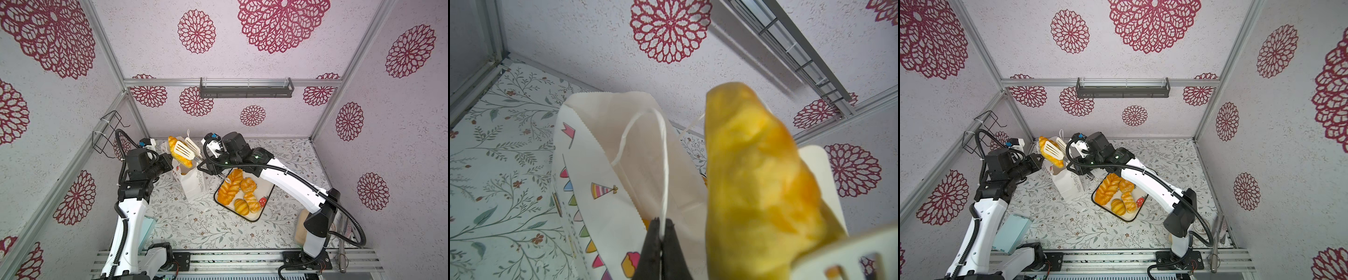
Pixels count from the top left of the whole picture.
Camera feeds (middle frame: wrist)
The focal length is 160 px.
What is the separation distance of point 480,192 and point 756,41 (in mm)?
717

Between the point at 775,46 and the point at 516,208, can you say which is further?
the point at 775,46

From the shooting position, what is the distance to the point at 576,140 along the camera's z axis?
15.7 centimetres

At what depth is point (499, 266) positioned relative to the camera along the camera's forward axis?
0.247m

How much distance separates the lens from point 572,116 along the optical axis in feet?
0.519

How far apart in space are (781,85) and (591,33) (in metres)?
0.656

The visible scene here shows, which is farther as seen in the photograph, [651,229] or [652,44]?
[652,44]

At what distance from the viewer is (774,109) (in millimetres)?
663

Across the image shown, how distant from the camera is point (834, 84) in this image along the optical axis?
15.88 inches

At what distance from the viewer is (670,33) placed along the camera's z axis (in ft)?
1.412

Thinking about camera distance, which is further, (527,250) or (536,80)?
(536,80)

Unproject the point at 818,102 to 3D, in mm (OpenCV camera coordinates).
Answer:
(648, -141, 639)

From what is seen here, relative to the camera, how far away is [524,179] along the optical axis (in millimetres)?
315

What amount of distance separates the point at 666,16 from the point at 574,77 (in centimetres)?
34.0

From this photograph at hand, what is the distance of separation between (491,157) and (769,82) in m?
0.800

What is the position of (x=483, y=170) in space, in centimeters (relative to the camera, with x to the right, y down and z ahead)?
(-32.9, 5.5, 29.0)

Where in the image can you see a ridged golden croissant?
(753, 181)

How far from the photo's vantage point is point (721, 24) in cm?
41.8
